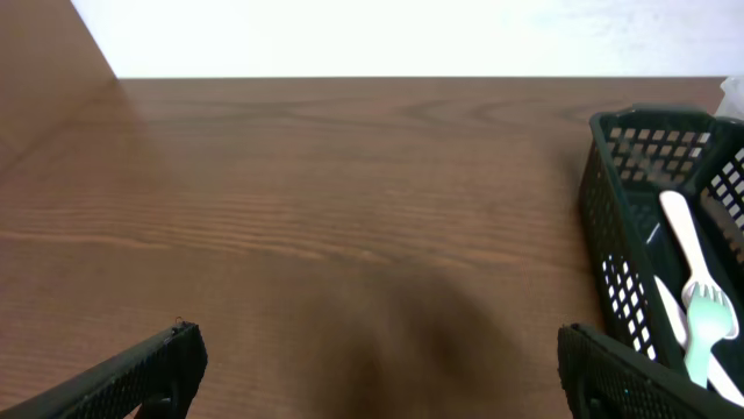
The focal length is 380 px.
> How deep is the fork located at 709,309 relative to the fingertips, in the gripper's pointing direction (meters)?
About 0.145 m along the axis.
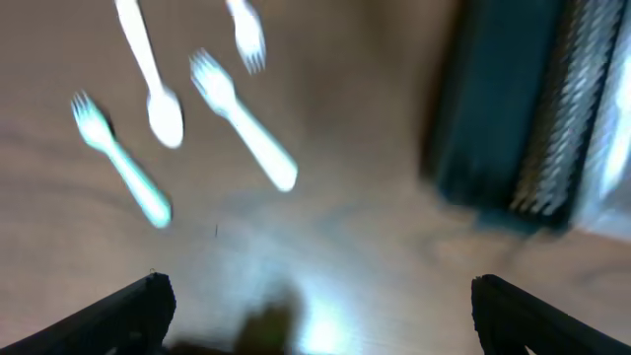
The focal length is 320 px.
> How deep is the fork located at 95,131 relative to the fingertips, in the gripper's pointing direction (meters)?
About 0.254 m along the axis.
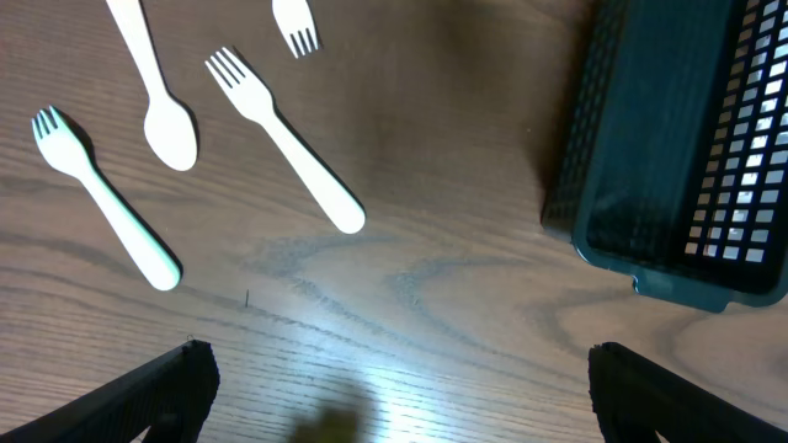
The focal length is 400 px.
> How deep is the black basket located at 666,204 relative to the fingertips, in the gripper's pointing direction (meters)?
About 0.207 m along the axis.
